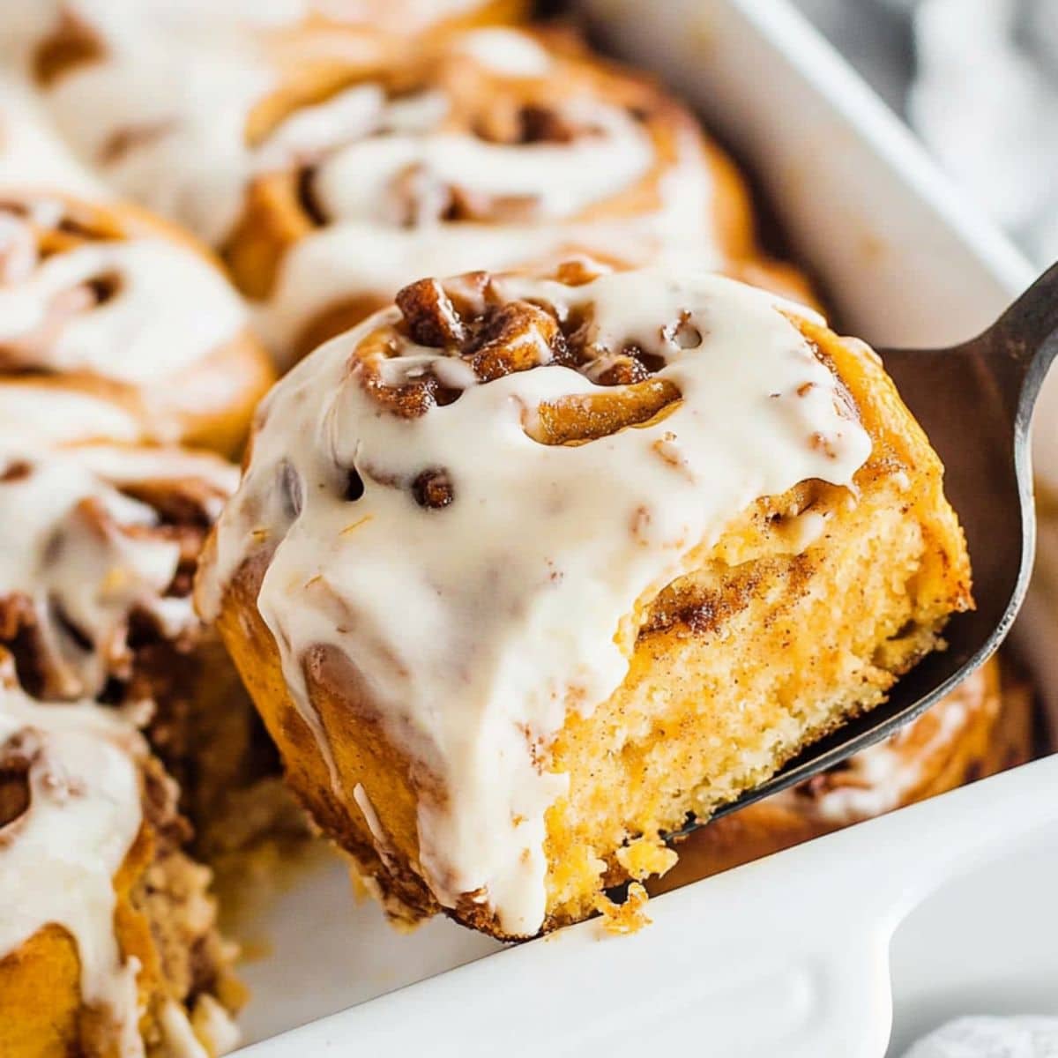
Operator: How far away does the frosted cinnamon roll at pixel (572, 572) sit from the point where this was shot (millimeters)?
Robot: 258 millimeters.
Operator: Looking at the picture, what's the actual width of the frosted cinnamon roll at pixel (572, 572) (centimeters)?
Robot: 7.7 centimeters.
